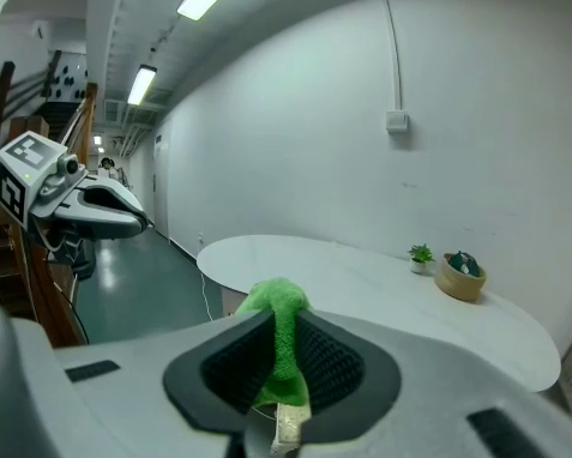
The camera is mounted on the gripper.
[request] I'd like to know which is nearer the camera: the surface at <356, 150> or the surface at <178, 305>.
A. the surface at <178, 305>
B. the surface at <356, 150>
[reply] B. the surface at <356, 150>
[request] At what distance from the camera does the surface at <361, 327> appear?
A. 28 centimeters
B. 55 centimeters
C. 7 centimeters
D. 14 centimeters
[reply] C. 7 centimeters
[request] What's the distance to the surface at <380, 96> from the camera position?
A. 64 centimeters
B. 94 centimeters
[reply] A. 64 centimeters
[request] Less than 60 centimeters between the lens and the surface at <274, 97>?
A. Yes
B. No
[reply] B. No
